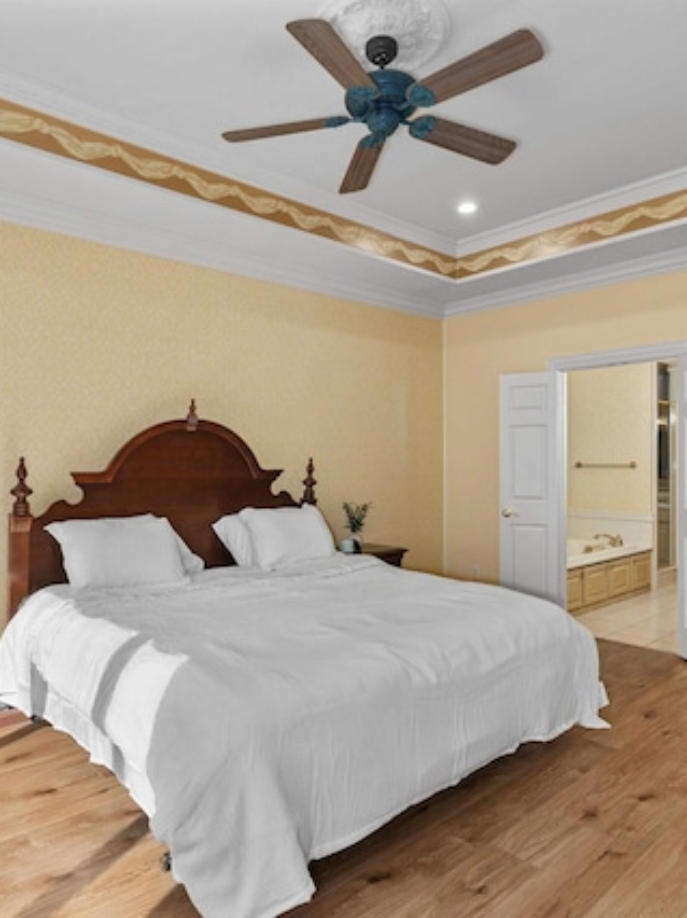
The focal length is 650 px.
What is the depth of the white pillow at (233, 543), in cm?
417.2
